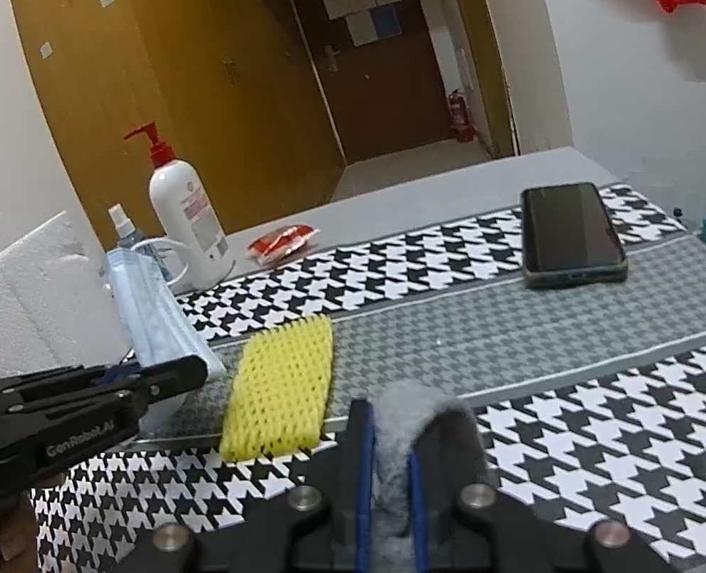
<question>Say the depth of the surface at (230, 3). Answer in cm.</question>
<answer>I'd estimate 199.2 cm.</answer>
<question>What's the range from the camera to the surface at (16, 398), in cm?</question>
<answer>Estimated at 16.3 cm.</answer>
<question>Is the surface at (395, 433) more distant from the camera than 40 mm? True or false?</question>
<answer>True</answer>
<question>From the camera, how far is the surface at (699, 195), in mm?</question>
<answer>It's 1162 mm away.</answer>
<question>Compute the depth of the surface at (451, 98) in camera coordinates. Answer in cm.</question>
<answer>The depth is 343.0 cm.</answer>
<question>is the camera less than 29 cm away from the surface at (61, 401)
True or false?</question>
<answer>True</answer>
